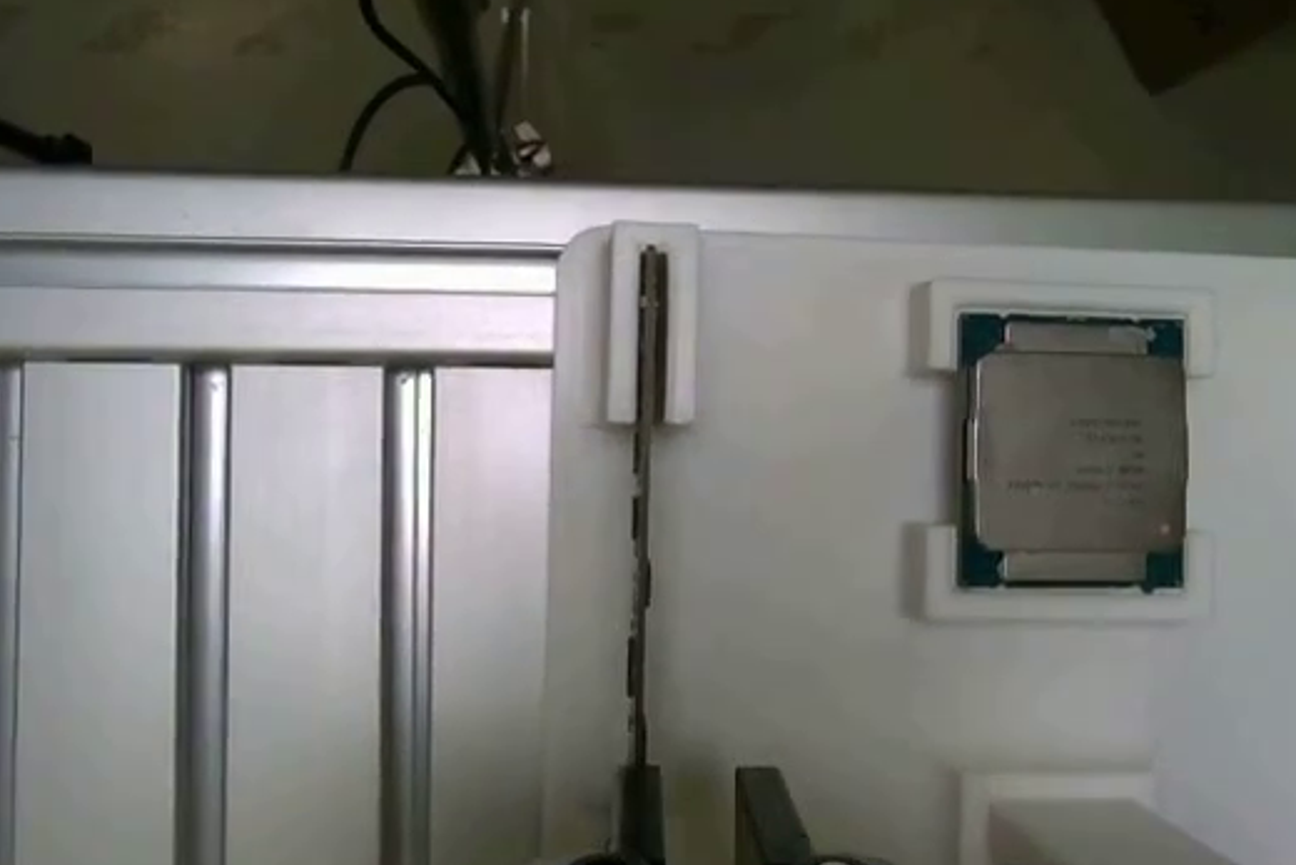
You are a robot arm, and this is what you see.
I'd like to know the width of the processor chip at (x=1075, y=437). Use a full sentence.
A grasp on the processor chip at (x=1075, y=437) requires a jaw opening of about 4.4 cm.
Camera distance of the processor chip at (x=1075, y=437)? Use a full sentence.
The range from the camera to the processor chip at (x=1075, y=437) is 18.4 cm.
